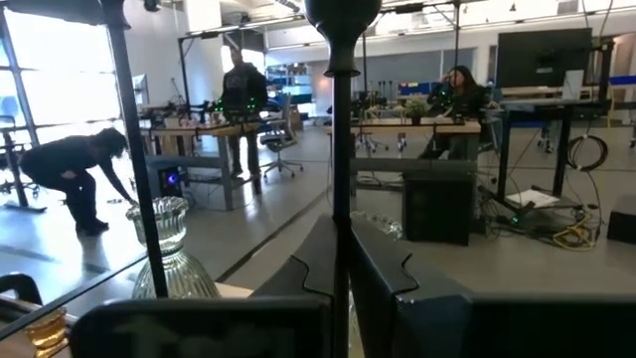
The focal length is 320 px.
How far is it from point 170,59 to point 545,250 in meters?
4.667

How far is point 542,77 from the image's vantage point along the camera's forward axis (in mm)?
2643

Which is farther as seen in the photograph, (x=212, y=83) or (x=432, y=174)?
(x=212, y=83)

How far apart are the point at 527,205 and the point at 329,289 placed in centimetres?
330.8

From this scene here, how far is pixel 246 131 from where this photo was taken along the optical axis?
350.9 centimetres

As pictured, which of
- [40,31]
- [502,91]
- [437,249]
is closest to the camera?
[437,249]

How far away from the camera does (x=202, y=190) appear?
3593mm

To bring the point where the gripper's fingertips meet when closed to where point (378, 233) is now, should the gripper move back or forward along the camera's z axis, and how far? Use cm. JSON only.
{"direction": "back", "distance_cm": 2.1}

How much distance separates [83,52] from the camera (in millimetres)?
4344

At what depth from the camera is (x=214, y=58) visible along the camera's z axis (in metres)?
4.538

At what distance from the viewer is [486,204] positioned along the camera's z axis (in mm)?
2820

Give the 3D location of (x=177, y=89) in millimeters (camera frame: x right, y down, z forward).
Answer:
(-1913, -1198, 4421)

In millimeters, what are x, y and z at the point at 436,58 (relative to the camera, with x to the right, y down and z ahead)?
(1613, -1566, 4260)

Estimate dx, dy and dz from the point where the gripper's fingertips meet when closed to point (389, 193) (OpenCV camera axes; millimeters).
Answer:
(781, 172, 3369)

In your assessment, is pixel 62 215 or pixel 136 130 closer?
pixel 136 130

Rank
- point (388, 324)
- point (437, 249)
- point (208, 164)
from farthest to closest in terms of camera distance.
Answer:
point (208, 164) > point (437, 249) > point (388, 324)

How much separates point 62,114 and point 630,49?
728.2cm

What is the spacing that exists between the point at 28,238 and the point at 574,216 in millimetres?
4880

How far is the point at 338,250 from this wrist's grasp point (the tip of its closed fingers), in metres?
0.030

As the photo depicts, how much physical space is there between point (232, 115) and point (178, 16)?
2026mm

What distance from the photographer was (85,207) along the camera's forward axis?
2.968 m

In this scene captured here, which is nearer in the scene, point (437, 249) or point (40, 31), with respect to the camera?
point (437, 249)

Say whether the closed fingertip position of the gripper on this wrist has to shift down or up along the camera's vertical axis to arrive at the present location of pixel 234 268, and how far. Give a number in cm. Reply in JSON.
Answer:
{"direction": "down", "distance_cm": 63.1}

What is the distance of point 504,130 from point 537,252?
116.0 cm

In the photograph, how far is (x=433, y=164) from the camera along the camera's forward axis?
2.622m

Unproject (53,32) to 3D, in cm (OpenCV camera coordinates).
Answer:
(-340.7, -185.8, 412.0)

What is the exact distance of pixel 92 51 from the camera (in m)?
4.408
